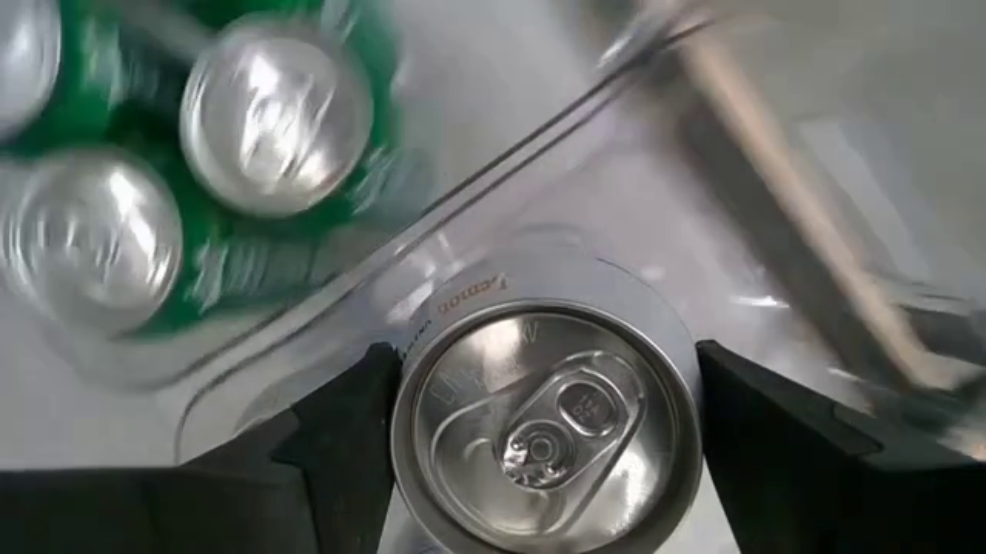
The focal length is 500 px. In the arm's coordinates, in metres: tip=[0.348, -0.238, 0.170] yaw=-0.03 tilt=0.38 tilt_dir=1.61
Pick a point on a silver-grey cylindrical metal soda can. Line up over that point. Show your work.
Silver-grey cylindrical metal soda can: at (543, 420)
Where the gripper would land: (547, 363)
Error right in the picture ≈ -0.002 m
Error up in the picture ≈ -0.009 m
Picture right, in the arm's axes = (cos(yaw), sin(yaw)) = (cos(-0.03), sin(-0.03)) = (1.000, -0.030)
Picture up, in the arm's axes = (-sin(yaw), cos(yaw)) = (0.030, 1.000)
Move = error right × picture right + error up × picture up = -0.002 × (1.000, -0.030) + (-0.009) × (0.030, 1.000) = (-0.002, -0.009) m
New position = tip + move = (0.348, -0.238) + (-0.002, -0.009) = (0.346, -0.247) m
Distance to move = √((-0.002)² + (-0.009)²) = 0.009 m
Lined up before moving (within 0.02 m)? 0.009 < 0.02, so yes
